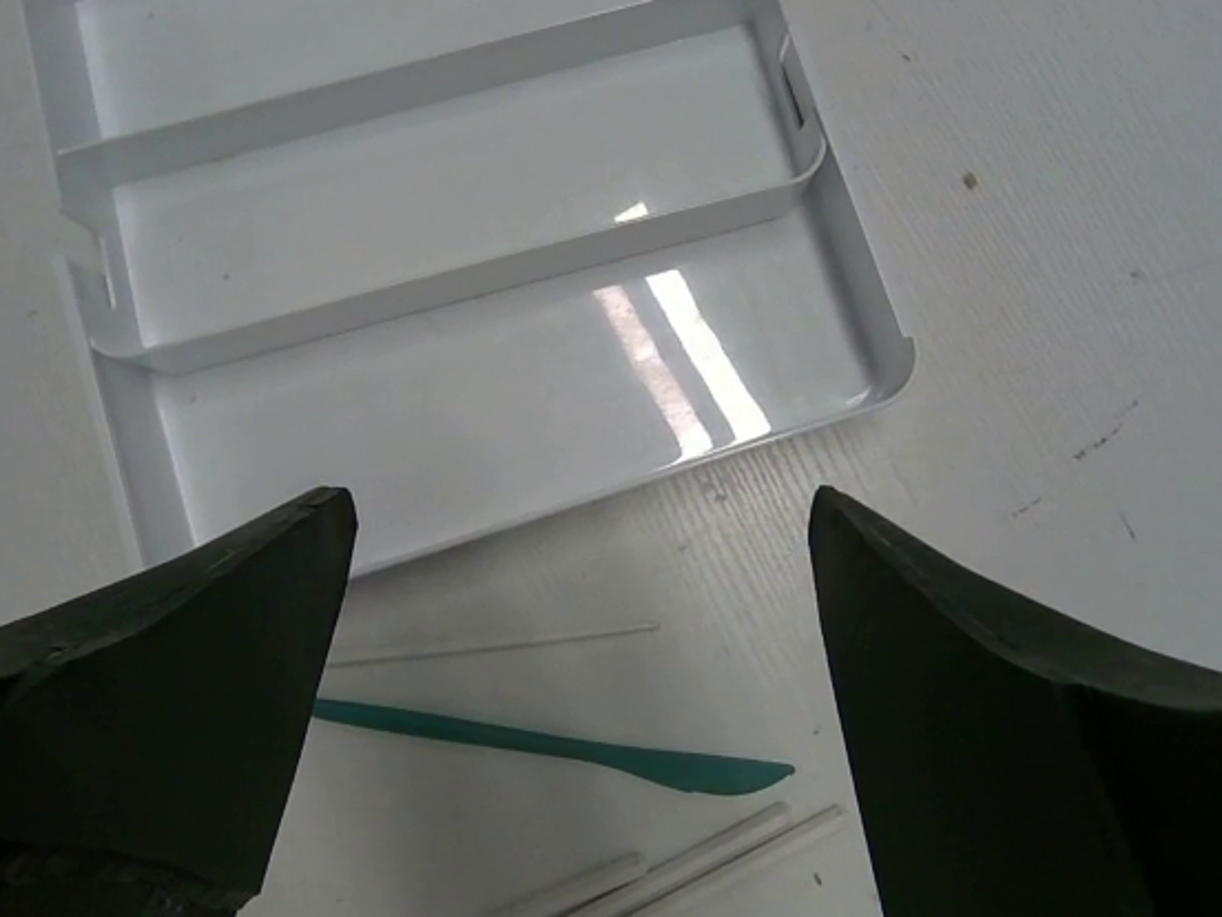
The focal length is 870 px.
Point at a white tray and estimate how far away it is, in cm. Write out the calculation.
Position in the image: (450, 169)
Edges: (97, 236), (816, 118)
Size in pixels = √((816 - 97)² + (236 - 118)²) = 729 px
Physical size ≈ 27.2 cm
Depth = focal length · physical size / size in pixels = 870 · 27.2 / 729 = 32.5 cm
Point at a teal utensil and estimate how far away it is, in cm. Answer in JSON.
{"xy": [700, 774], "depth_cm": 31.3}
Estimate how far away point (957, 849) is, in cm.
8.9
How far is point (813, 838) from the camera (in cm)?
31.1
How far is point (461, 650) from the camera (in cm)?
31.8
